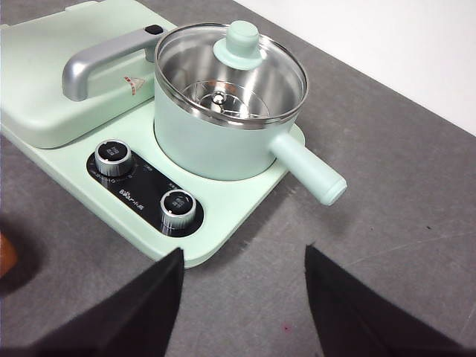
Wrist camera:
**Would tapping the knob near 113,154 from the right move it closer to the middle of the image?**
no

**If the frame stays fixed, which way must the picture move to put the knob near 113,154 in the centre, left or right?**
right

**Is less or more of the steel handle near 79,66 found on the photo's left half than on its right half?**
more

